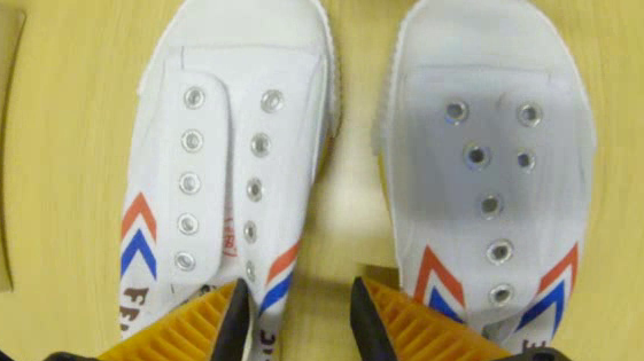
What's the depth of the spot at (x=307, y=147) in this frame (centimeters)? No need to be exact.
It's 13 cm away.

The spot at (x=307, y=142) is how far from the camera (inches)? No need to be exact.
That's 5 in.

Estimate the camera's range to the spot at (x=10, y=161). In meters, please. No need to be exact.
0.20 m from the camera.

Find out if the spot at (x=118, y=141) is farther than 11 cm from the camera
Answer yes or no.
Yes.

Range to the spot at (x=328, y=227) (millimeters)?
That's 164 mm.

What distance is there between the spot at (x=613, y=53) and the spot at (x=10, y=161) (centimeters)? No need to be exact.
My estimate is 40 cm.

